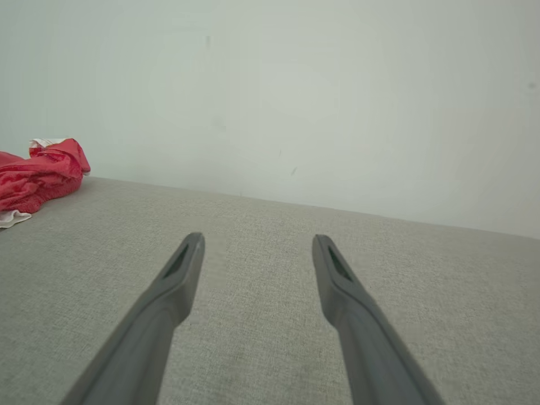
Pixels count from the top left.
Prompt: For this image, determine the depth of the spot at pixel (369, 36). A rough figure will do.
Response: around 49 centimeters

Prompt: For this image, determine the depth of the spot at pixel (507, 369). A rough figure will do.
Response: around 19 centimeters

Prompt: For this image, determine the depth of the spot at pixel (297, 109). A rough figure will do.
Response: around 56 centimeters

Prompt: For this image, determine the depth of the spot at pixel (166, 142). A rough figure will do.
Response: around 64 centimeters

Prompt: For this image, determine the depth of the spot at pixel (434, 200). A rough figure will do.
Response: around 56 centimeters

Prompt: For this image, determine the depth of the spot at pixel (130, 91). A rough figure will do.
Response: around 62 centimeters

